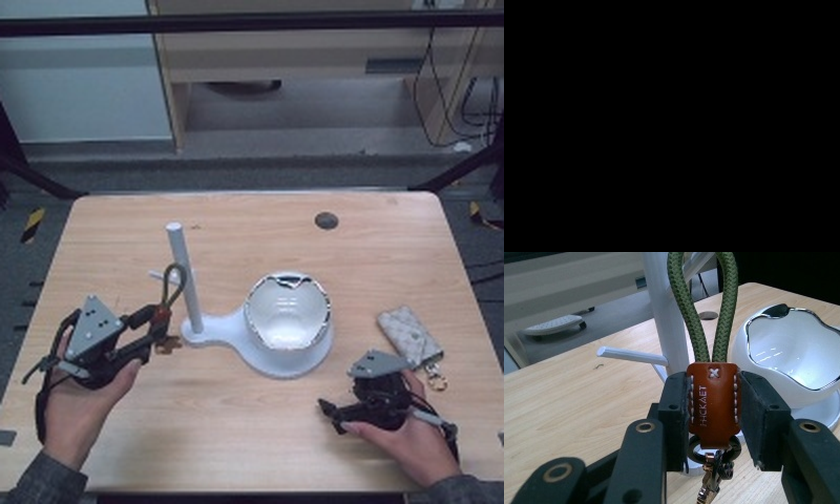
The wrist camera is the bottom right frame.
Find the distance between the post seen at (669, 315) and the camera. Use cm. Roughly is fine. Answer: ~15cm
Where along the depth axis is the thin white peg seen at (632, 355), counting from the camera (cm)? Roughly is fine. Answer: ~15cm
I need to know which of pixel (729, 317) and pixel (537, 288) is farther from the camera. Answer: pixel (537, 288)
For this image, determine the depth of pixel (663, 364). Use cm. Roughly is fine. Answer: ~17cm
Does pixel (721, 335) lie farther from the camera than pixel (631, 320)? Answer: no
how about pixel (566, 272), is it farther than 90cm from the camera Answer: yes
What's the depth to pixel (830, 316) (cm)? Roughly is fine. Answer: ~46cm
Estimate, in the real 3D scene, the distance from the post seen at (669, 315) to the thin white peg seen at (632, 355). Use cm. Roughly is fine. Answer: ~4cm
